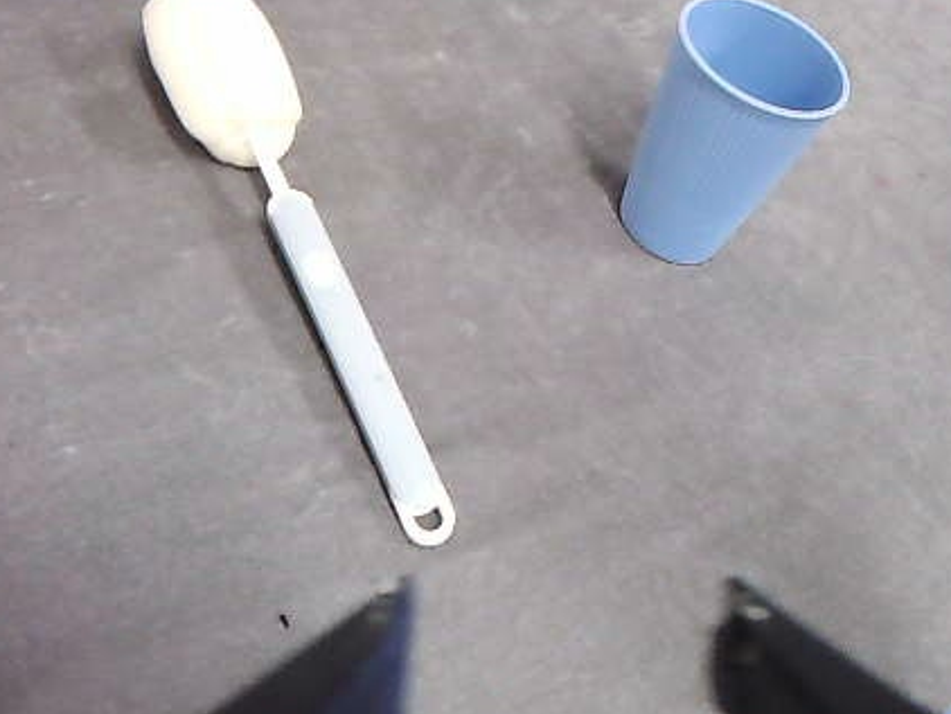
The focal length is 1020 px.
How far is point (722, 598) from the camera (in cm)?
40.8
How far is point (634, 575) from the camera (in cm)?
40.0
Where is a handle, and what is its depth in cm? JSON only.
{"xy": [386, 424], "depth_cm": 38.2}
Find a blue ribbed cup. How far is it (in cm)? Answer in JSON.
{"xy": [697, 149], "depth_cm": 45.8}
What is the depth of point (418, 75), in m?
0.541
